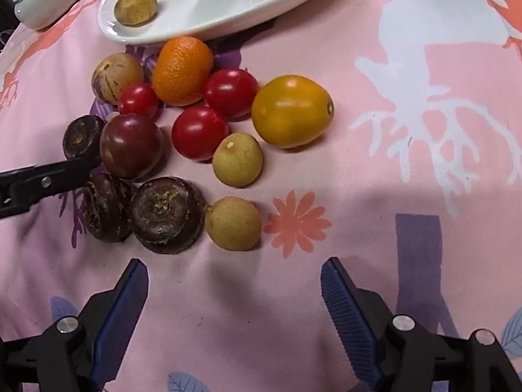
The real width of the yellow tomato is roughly 3.9cm.
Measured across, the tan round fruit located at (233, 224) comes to 2.6cm.
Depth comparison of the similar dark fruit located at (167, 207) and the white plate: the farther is the white plate.
